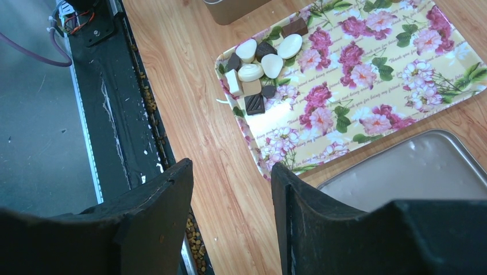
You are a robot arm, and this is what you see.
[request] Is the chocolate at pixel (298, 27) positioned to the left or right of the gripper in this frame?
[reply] The chocolate at pixel (298, 27) is positioned to the gripper's right.
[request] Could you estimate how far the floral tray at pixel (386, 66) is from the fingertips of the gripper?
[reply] The floral tray lies roughly 11.3 inches from the fingertips.
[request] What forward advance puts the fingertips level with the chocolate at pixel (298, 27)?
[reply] Along the gripper's pointing direction, the chocolate at pixel (298, 27) lies ahead of the fingertips by 10.5 inches.
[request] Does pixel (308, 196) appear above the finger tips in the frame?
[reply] No.
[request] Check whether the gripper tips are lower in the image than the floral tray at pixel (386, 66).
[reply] Yes.
